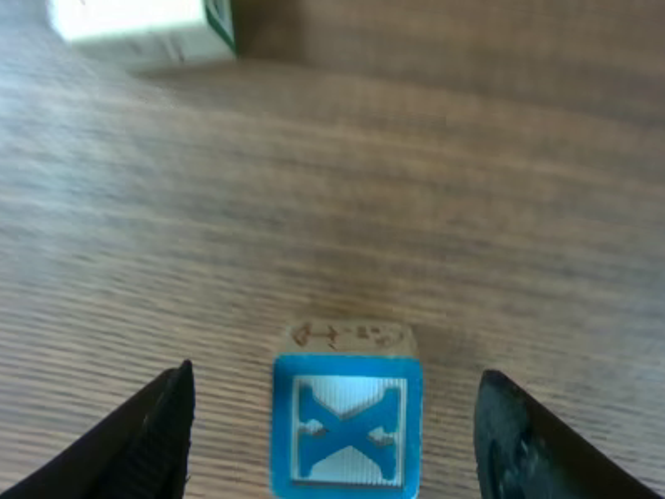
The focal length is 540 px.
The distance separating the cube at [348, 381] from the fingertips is 0.9 cm.
